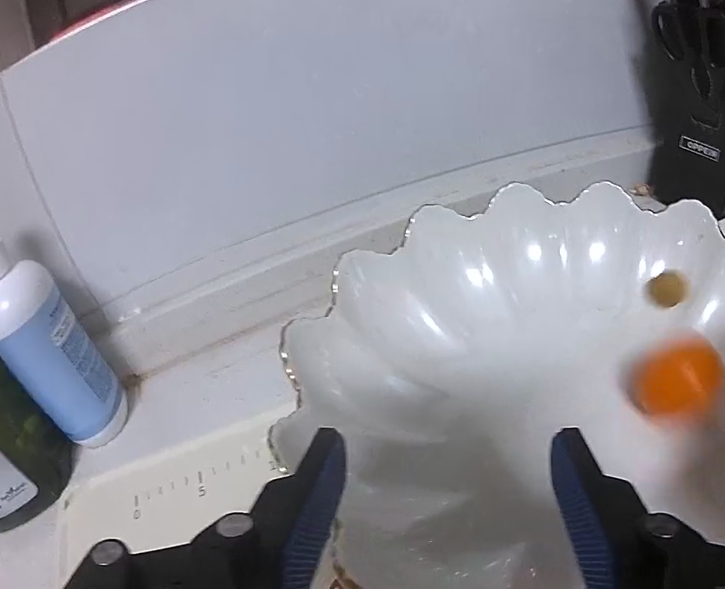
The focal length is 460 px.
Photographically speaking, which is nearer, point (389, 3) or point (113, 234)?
point (389, 3)

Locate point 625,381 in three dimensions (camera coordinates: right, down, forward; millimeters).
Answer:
(144, 48, 221)

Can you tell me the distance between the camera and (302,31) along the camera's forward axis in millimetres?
261

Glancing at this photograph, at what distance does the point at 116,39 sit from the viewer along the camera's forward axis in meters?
0.223

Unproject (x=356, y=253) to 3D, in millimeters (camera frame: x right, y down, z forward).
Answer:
(-4, -23, 257)

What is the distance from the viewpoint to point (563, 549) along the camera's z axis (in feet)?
0.519

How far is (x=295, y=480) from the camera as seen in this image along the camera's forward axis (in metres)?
0.095

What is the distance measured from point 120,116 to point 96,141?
23mm

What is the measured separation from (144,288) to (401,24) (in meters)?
0.257

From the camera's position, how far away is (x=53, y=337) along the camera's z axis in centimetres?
23.5

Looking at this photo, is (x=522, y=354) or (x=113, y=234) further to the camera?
(x=113, y=234)

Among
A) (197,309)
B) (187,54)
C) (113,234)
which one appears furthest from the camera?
(197,309)

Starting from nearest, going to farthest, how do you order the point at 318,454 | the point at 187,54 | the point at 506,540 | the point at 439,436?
the point at 318,454 < the point at 506,540 < the point at 439,436 < the point at 187,54

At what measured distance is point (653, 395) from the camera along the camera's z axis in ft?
0.650

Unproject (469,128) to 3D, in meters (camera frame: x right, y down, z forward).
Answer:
(0.079, -0.131, 0.335)

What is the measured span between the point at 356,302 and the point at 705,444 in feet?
0.659

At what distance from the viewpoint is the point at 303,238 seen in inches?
13.29

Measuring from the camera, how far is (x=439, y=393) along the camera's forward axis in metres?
0.243

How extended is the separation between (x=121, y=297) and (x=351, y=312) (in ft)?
0.611

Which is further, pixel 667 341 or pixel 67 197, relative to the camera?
pixel 67 197

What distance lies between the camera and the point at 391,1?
10.41 inches

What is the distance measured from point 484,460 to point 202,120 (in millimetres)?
261

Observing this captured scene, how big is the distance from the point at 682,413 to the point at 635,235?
4.76 inches
